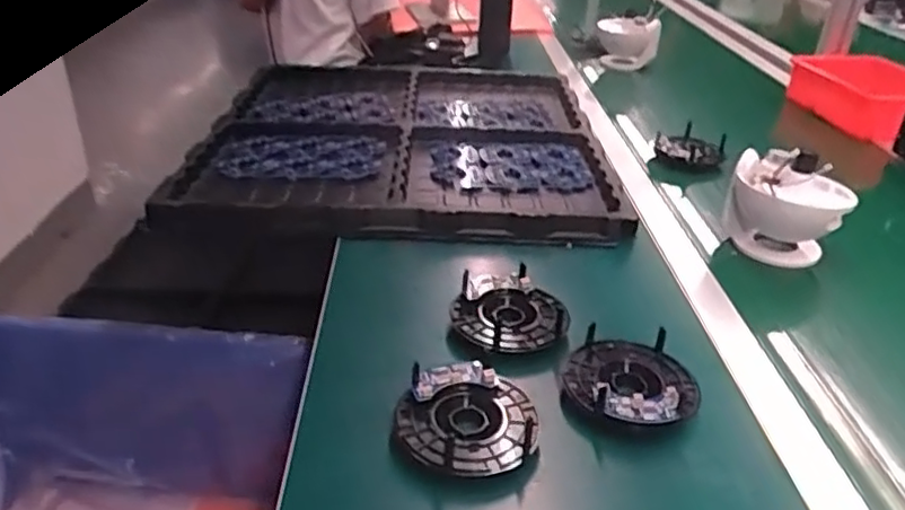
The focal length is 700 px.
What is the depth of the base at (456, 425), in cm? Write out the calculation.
Opposite edges: (392, 421), (539, 421)
True size ≈ 10.3 cm
Size in the image = 539 − 392 = 147 px
Distance from the camera = focal length × true size ÷ size in the image = 700 × 10.3 ÷ 147 = 49.0 cm
